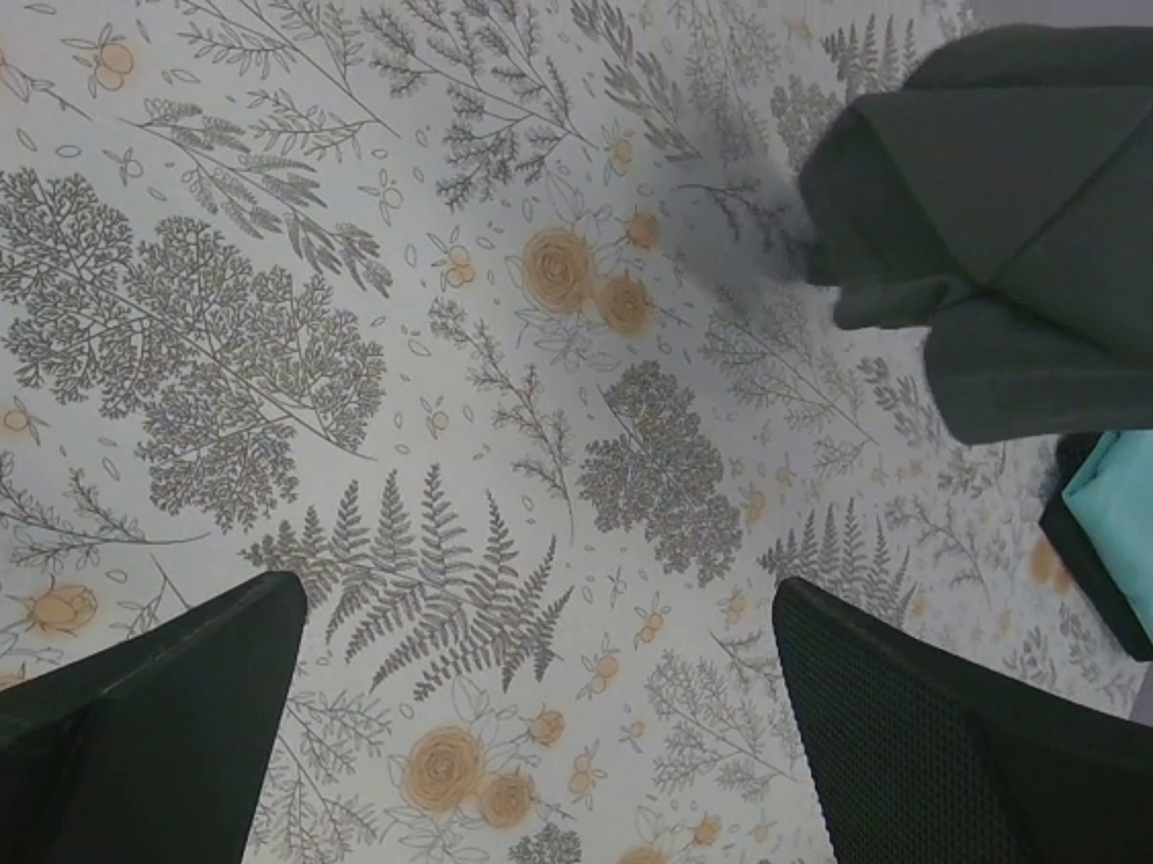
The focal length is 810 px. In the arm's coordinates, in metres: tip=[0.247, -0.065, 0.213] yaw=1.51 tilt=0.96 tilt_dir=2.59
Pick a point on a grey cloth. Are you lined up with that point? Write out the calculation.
Grey cloth: pixel (1012, 203)
Where the gripper would land if it went straight down: (256, 513)
Gap right in the picture ≈ 0.194 m
Gap up in the picture ≈ 0.107 m
Picture right, in the arm's axes = (cos(yaw), sin(yaw)) = (cos(1.51), sin(1.51)) = (0.061, 0.998)
Picture up, in the arm's axes = (-sin(yaw), cos(yaw)) = (-0.998, 0.061)
Move = gap right × picture right + gap up × picture up = 0.194 × (0.061, 0.998) + 0.107 × (-0.998, 0.061) = (-0.095, 0.200) m
Goal = tip + move = (0.247, -0.065) + (-0.095, 0.200) = (0.152, 0.135) m
Length of the move = √((-0.095)² + 0.200²) = 0.221 m
Lined up (within 0.02 m)? 0.221 ≥ 0.02, so no
